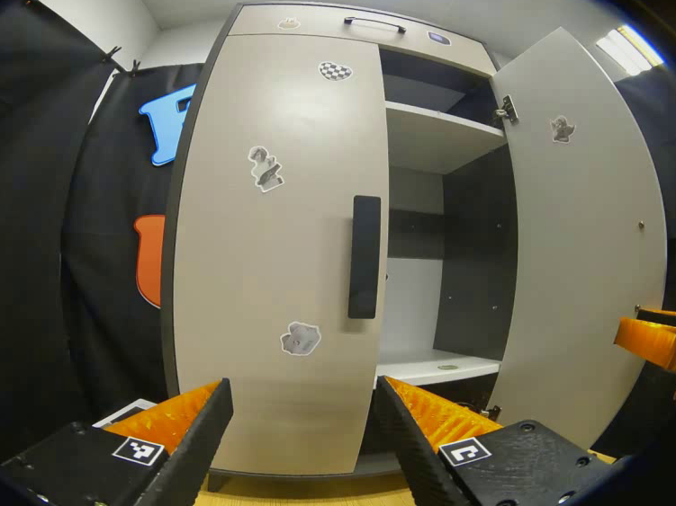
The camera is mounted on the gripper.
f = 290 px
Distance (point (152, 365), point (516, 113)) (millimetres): 1025
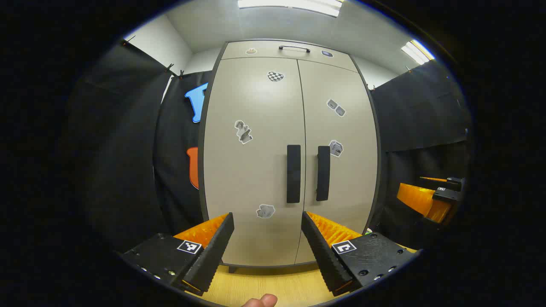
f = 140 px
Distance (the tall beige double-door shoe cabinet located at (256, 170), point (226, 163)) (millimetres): 71
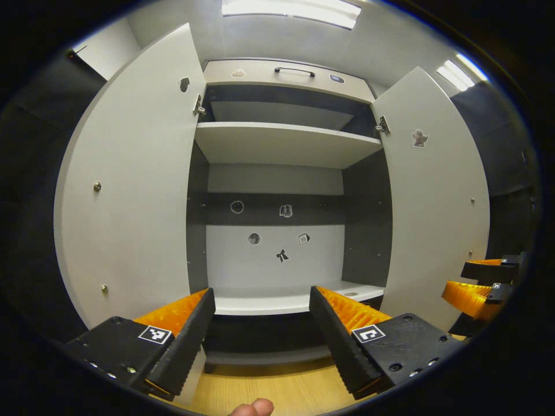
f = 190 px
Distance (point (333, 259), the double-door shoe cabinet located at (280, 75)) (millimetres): 692
